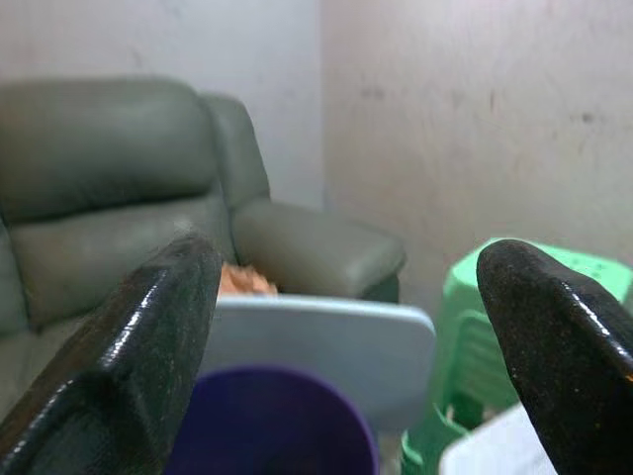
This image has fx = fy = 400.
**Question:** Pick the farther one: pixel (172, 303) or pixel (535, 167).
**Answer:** Probably pixel (535, 167).

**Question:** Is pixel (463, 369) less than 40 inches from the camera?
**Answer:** yes

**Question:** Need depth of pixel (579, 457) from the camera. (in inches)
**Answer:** Roughly 2.6 inches.

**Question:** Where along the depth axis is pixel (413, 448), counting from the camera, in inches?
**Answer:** Maybe 32.0 inches.

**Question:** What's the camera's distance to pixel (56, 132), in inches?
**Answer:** Approximately 36.0 inches.

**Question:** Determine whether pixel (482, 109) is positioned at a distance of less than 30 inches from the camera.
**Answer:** no

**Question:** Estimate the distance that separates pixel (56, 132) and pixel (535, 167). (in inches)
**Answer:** Somewhere around 42.5 inches.

